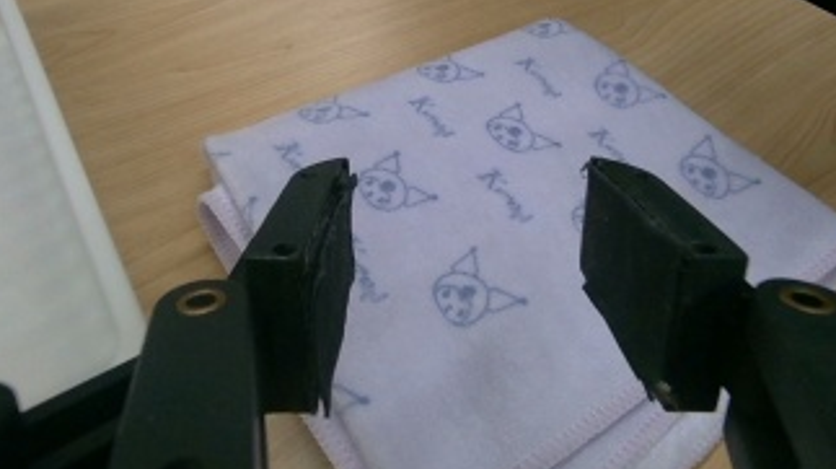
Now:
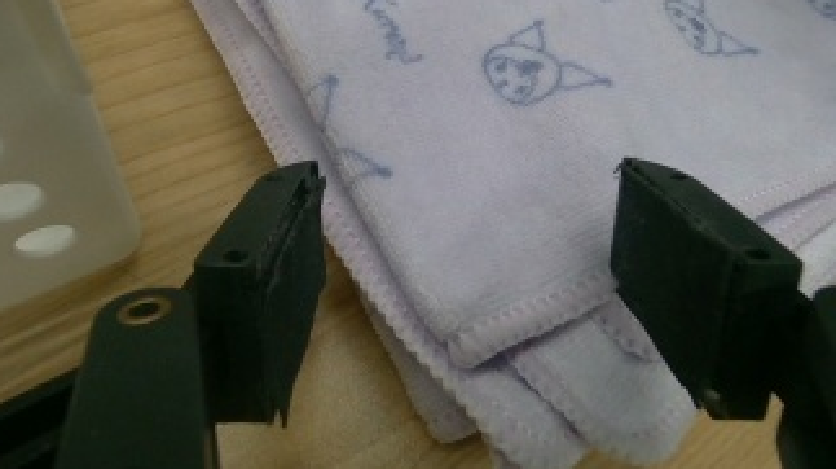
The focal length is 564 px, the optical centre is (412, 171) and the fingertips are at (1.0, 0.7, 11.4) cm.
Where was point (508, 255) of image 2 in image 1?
[456, 457]
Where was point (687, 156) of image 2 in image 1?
[587, 356]
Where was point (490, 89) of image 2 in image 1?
[439, 314]
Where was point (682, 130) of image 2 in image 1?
[584, 330]
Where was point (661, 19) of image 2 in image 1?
[568, 229]
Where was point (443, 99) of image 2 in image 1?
[405, 329]
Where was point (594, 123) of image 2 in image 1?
[512, 340]
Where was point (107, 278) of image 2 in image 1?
out of view
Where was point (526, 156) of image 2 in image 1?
[467, 371]
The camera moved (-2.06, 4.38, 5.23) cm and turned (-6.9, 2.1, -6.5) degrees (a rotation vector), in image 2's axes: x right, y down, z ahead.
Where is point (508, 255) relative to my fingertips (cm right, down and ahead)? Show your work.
Match in image 1: (456, 457)
Lens distortion: small
Corrected for the turn = (456, 457) rotated by (6.9, -2.1, 6.5) degrees = (406, 378)
Shift in y = 378 − 255 = 123 px
Pixels from centre = 378 − 171 = 207 px
Depth = (focal length × move down − pixels from centre × move ahead) ÷ shift = (564 × 4.38 − 207 × 5.23) ÷ 123 = (2470.32 − 1082.61) ÷ 123 = 1387.71 ÷ 123 = 11.3 cm
Right of the camera = (x − centre x) × depth ÷ focal length = (508 − 412) × 11.3 ÷ 564 = 1.9 cm
Down from the camera = (y − centre y) × depth ÷ focal length = (255 − 171) × 11.3 ÷ 564 = 1.7 cm
From the fingertips = (right, down, depth) − fingertips = (1.9, 1.7, 11.3) − (1.0, 0.7, 11.4) = (0.9, 1.0, -0.1) cm
If I closed now, would that point be between the fingertips? yes
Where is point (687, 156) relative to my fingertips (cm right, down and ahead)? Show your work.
Match in image 1: (587, 356)
Lens distortion: small
Corrected for the turn = (587, 356) rotated by (6.9, -2.1, 6.5) degrees = (542, 298)
Shift in x = 542 − 687 = -145 px
Pixels from centre = 542 − 412 = 130 px
Depth = (focal length × move right − pixels from centre × move ahead) ÷ shift = (564 × (-2.06) − 130 × 5.23) ÷ (-145) = (-1161.84 − 679.9) ÷ (-145) = -1841.74 ÷ (-145) = 12.7 cm
Right of the camera = (x − centre x) × depth ÷ focal length = (687 − 412) × 12.7 ÷ 564 = 6.2 cm
Down from the camera = (y − centre y) × depth ÷ focal length = (156 − 171) × 12.7 ÷ 564 = -0.3 cm
From the fingertips = (right, down, depth) − fingertips = (6.2, -0.3, 12.7) − (1.0, 0.7, 11.4) = (5.2, -1.0, 1.3) cm
If I closed now, would that point be between the fingertips? no
